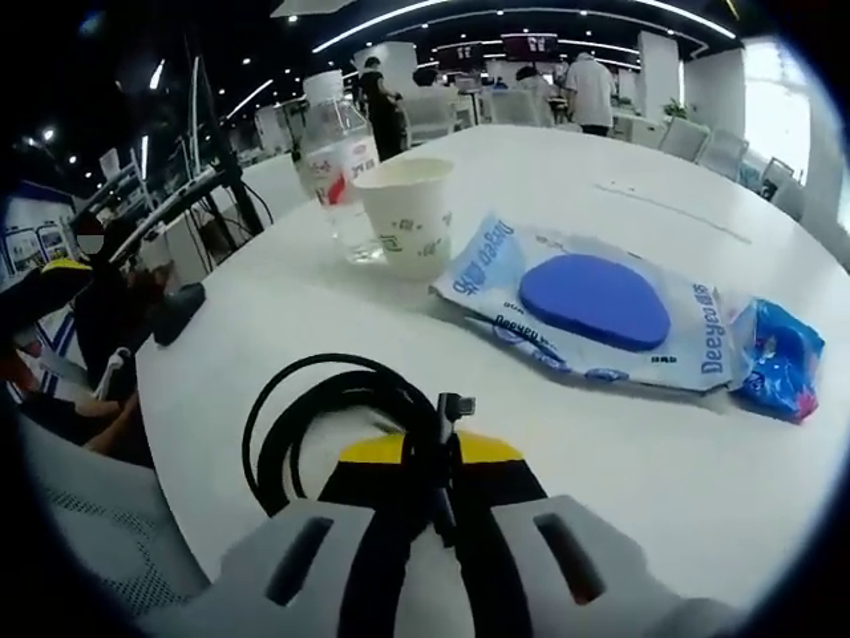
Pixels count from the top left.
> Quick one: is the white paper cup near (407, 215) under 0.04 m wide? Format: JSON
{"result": false}
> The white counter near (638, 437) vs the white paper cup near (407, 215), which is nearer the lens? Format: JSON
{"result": "white counter"}
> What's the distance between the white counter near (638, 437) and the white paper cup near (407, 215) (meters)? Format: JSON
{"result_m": 0.194}
